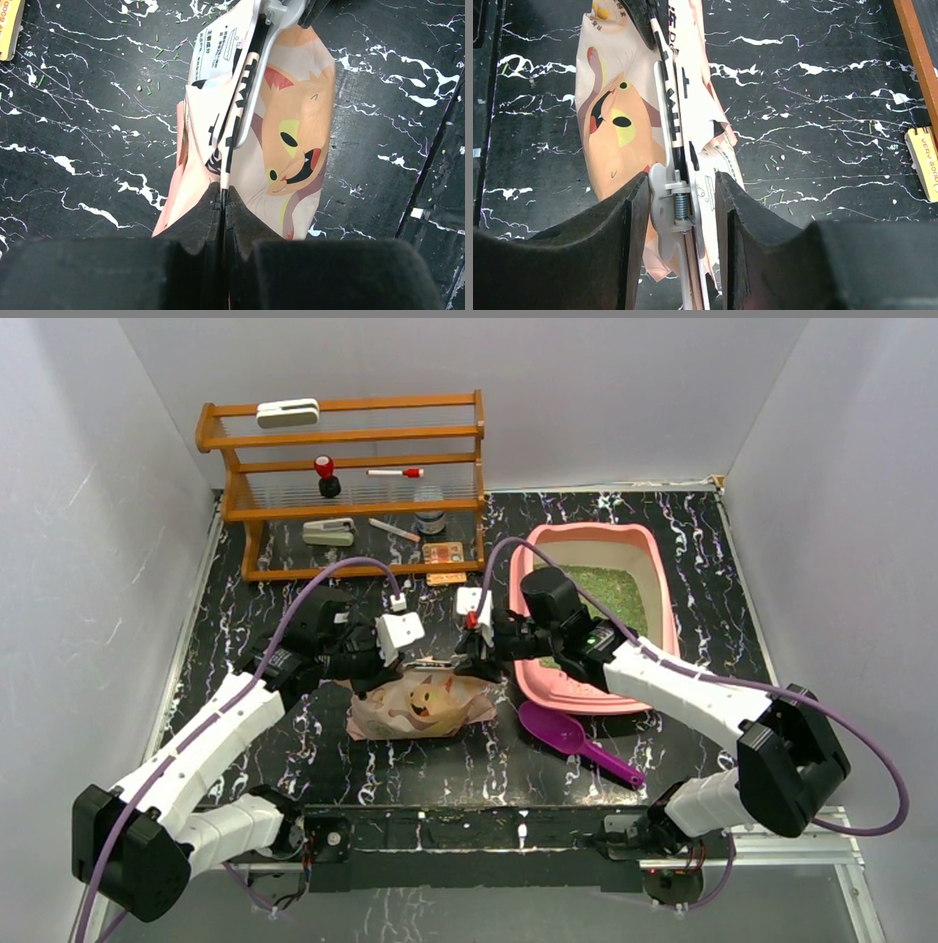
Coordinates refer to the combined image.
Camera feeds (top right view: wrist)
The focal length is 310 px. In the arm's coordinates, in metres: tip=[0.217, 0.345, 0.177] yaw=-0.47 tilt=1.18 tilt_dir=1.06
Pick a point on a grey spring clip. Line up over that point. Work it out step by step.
Grey spring clip: pixel (669, 196)
Where the gripper would land: (681, 179)
Error right in the picture ≈ -0.006 m
Error up in the picture ≈ -0.008 m
Picture right, in the arm's axes = (cos(yaw), sin(yaw)) = (cos(-0.47), sin(-0.47)) = (0.892, -0.453)
Picture up, in the arm's axes = (-sin(yaw), cos(yaw)) = (0.453, 0.892)
Move = error right × picture right + error up × picture up = -0.006 × (0.892, -0.453) + (-0.008) × (0.453, 0.892) = (-0.009, -0.004) m
Goal = tip + move = (0.217, 0.345) + (-0.009, -0.004) = (0.208, 0.341) m
Length of the move = √((-0.009)² + (-0.004)²) = 0.010 m
Lined up before moving (within 0.02 m)? 0.010 < 0.02, so yes
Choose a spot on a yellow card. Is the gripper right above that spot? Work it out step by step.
Yellow card: pixel (932, 164)
Where the gripper would land: (681, 179)
Error right in the picture ≈ 0.273 m
Error up in the picture ≈ 0.046 m
Picture right, in the arm's axes = (cos(yaw), sin(yaw)) = (cos(-0.47), sin(-0.47)) = (0.892, -0.453)
Picture up, in the arm's axes = (-sin(yaw), cos(yaw)) = (0.453, 0.892)
Move = error right × picture right + error up × picture up = 0.273 × (0.892, -0.453) + 0.046 × (0.453, 0.892) = (0.264, -0.083) m
Goal = tip + move = (0.217, 0.345) + (0.264, -0.083) = (0.481, 0.262) m
Length of the move = √(0.264² + (-0.083)²) = 0.277 m
Lined up (within 0.02 m)? 0.277 ≥ 0.02, so no
